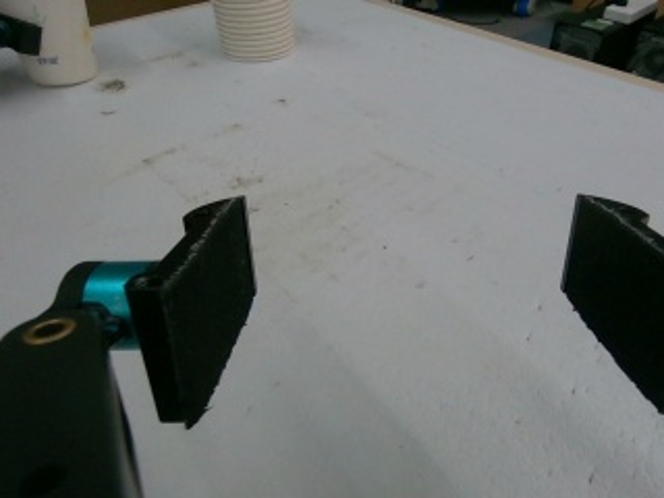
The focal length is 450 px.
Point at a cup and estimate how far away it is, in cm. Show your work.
Position in the image: (252, 21)
Endpoints: (218, 31), (291, 31)
Apparent size = 291 − 218 = 73 px
Real size ≈ 6.7 cm
Depth = focal length × real size / apparent size = 450 × 6.7 / 73 = 41.3 cm
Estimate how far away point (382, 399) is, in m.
0.176
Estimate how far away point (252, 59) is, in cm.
43.0
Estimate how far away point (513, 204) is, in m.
0.265
